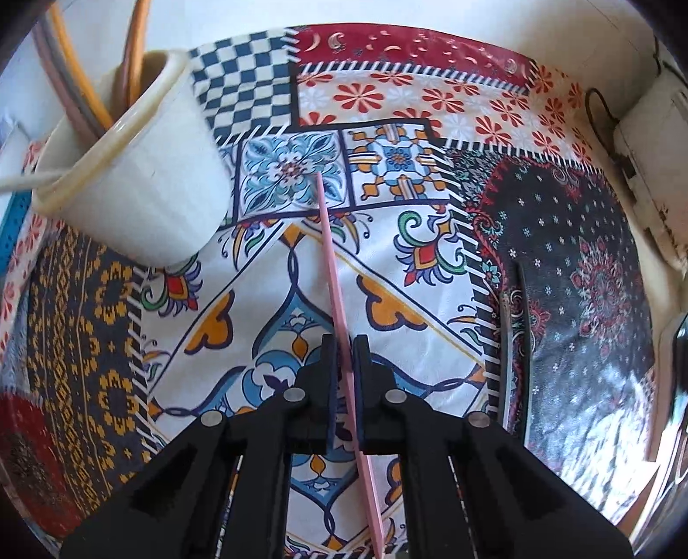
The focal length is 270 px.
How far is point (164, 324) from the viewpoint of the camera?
0.408 feet

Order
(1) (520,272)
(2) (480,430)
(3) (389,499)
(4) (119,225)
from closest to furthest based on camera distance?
(2) (480,430) → (4) (119,225) → (3) (389,499) → (1) (520,272)

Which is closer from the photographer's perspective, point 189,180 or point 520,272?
point 189,180

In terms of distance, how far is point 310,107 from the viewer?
0.555 ft

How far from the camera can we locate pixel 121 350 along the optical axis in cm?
11.8

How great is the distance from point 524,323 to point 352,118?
0.180 metres

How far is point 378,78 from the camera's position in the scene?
18.3 cm

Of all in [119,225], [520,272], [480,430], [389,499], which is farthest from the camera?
[520,272]

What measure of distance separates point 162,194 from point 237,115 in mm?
120

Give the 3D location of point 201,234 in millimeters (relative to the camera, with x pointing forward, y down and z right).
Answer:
(128, -24, -77)

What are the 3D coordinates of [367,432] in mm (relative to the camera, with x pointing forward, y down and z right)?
(67, 43, 7)

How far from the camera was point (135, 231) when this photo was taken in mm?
90

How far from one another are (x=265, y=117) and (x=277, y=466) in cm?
20.3

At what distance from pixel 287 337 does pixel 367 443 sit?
7.3 centimetres

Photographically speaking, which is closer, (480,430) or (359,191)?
(480,430)

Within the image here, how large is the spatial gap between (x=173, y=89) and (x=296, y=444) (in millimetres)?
122

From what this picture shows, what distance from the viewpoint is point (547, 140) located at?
7.24 inches

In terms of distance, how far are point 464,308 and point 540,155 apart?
0.571 feet

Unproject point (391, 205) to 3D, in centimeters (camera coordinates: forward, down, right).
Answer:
(14.9, -4.3, 2.7)

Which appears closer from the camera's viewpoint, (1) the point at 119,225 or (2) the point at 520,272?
(1) the point at 119,225

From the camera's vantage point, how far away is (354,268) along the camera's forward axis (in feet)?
0.453

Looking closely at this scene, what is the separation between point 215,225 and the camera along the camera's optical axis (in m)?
0.136

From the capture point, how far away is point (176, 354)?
4.75 inches
